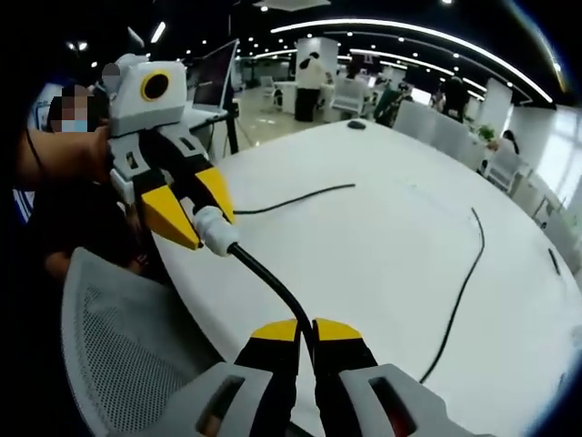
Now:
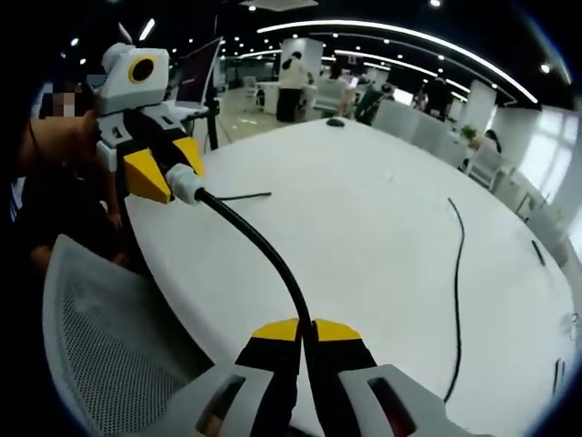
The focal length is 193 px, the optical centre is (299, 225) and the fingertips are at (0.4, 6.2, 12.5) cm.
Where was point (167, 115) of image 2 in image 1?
[187, 134]
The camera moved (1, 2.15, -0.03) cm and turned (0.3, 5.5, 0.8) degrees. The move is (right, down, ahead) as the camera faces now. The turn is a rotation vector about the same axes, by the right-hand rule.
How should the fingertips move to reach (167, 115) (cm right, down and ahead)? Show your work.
Same point in image 1: (187, 134)
Lens distortion: too large to triangulate
Estimated depth ≈ 13.8 cm
Right of the camera ≈ -13.5 cm
Down from the camera ≈ -11.3 cm
From the fingertips = (right, down, depth) - fingertips = (-13.5, -11.3, 13.8) - (0.4, 6.2, 12.5) = (-13.9, -17.5, 1.3) cm
If I closed now, would that point be between the fingertips? no
